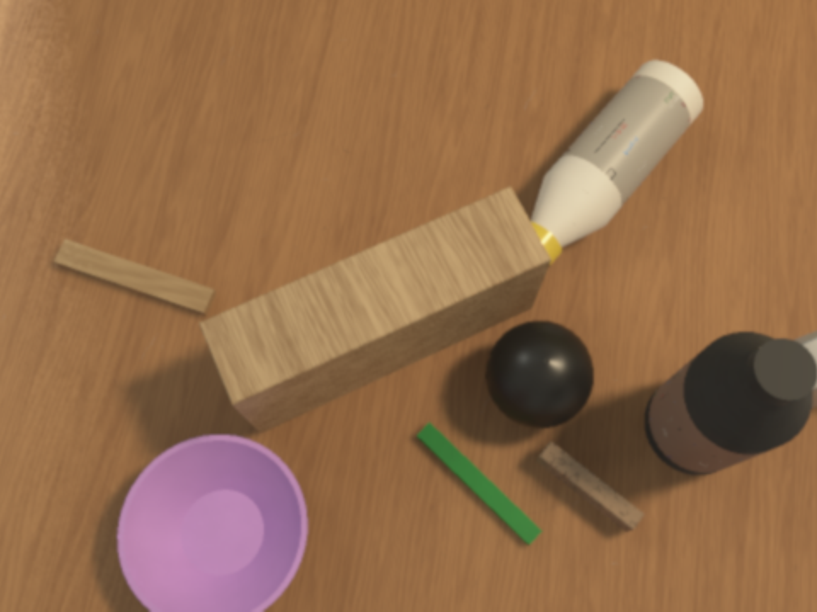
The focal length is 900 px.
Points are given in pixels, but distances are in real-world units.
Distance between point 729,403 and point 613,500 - 0.115 meters
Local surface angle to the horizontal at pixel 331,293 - 0°
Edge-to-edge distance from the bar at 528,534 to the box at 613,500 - 0.029 meters
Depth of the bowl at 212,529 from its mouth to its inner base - 0.026 meters
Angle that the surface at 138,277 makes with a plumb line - 89°
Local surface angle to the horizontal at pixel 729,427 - 59°
